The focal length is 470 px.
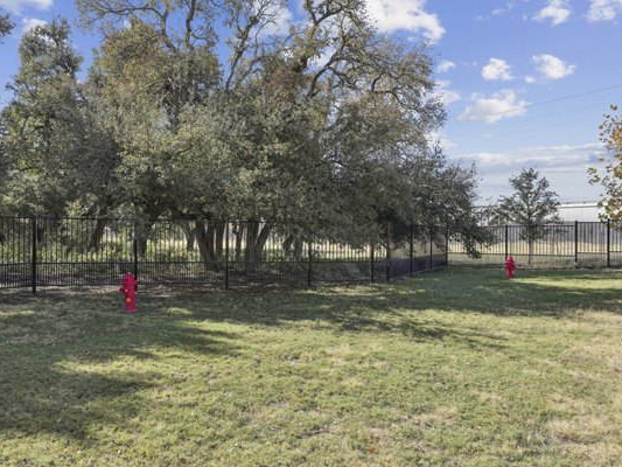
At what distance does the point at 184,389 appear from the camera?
487 cm

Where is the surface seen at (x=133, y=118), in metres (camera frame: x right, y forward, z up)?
(-4.79, 12.59, 3.11)

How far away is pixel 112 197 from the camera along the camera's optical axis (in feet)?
40.8

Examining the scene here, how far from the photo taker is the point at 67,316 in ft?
28.7

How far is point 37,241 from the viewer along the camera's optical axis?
1213 cm

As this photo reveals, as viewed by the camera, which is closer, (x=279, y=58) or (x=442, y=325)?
(x=442, y=325)

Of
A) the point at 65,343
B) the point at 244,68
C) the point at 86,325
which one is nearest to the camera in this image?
the point at 65,343

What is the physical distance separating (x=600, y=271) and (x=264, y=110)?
15.1 meters

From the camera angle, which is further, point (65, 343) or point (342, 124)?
point (342, 124)

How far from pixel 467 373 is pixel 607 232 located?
19268 millimetres

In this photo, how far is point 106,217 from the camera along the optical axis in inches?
449

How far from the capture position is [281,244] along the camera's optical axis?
13818 millimetres

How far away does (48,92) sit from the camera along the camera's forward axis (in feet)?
52.5

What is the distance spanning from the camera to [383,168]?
1448cm

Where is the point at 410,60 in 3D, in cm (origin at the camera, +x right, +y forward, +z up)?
(370, 1768, 647)

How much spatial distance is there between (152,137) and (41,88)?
10.3m

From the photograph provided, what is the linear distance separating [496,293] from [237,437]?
10.9 metres

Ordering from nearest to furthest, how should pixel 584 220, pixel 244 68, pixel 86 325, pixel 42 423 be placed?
pixel 42 423
pixel 86 325
pixel 244 68
pixel 584 220

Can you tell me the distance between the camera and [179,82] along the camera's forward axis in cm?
1651

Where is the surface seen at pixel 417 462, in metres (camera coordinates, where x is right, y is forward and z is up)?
(0.79, 3.52, -1.70)

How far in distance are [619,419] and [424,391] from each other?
172cm

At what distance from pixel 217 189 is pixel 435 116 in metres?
10.5

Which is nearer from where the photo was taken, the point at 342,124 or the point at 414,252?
the point at 342,124
